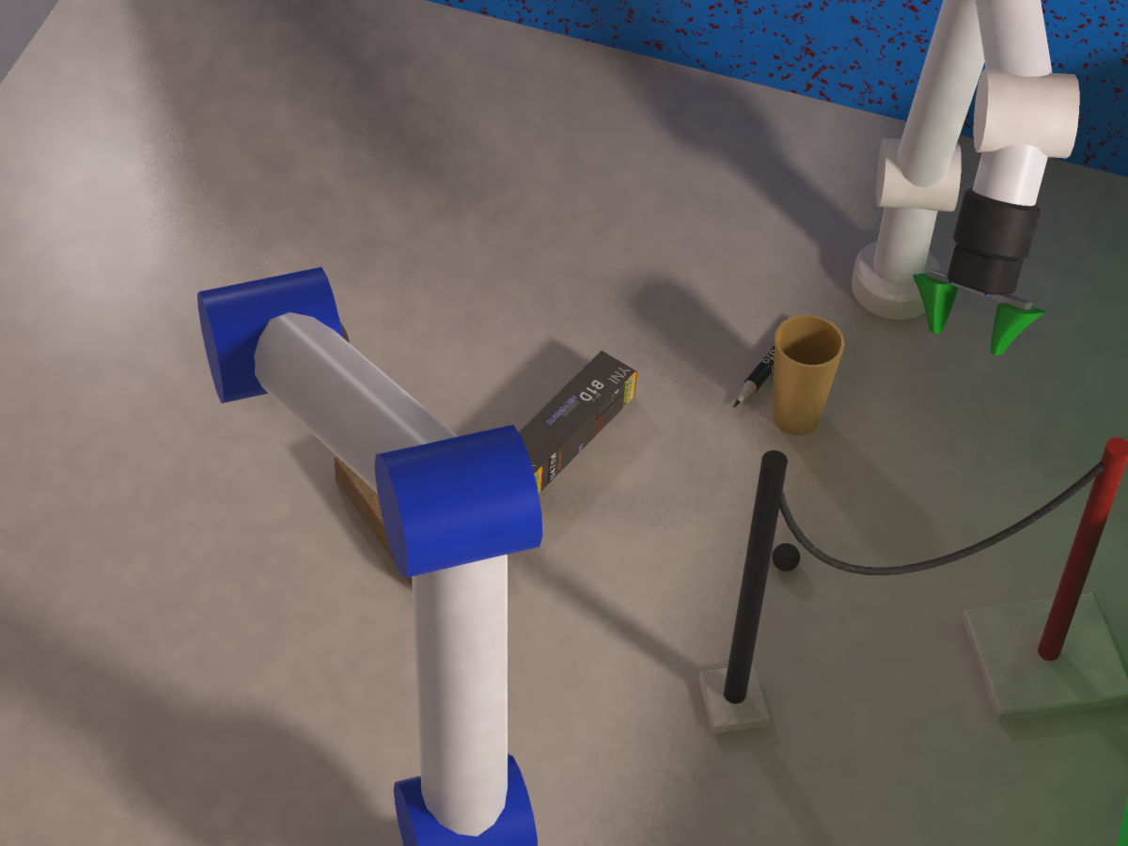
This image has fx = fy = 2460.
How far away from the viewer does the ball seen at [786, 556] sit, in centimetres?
approx. 229 centimeters
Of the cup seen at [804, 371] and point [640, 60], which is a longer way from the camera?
point [640, 60]
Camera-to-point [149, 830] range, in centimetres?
approx. 211 centimeters
